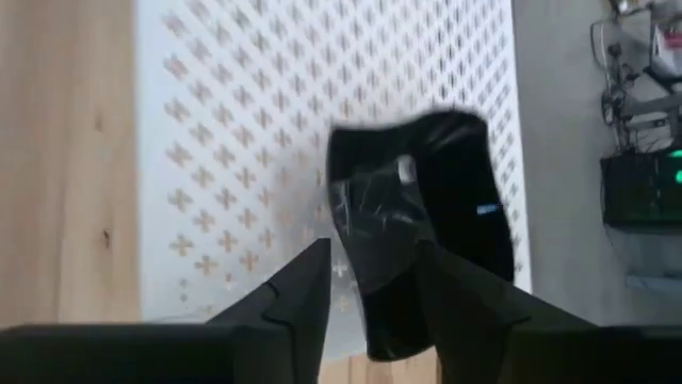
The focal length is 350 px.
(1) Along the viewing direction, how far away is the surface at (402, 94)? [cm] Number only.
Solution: 17.9
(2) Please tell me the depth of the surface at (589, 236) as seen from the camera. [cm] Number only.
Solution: 211.7
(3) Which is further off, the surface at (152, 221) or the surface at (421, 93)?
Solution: surface at (421, 93)
